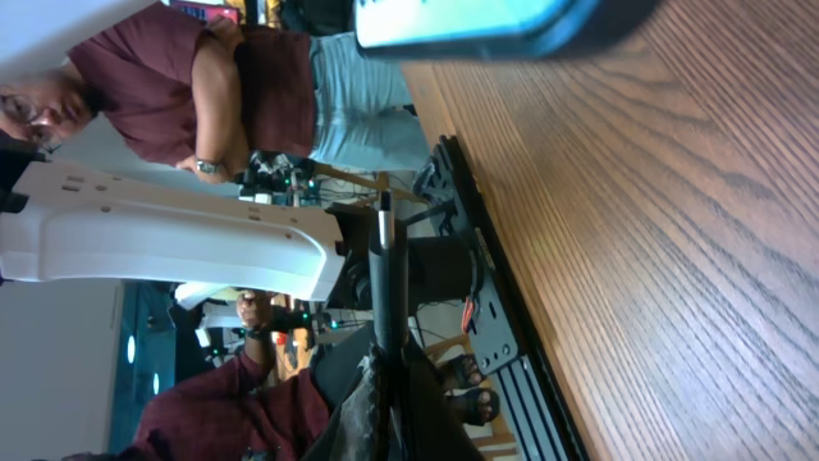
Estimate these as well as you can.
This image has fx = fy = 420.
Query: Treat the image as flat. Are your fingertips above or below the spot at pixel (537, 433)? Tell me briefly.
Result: In the image, the fingertips are above the spot at pixel (537, 433).
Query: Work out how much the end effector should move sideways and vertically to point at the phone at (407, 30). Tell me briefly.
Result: Move the gripper 0 millimetres to the right and 72 millimetres up.
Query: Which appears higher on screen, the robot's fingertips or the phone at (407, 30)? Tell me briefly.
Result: The phone at (407, 30) is higher in the photo.
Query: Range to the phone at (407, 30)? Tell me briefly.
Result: About 61 millimetres.
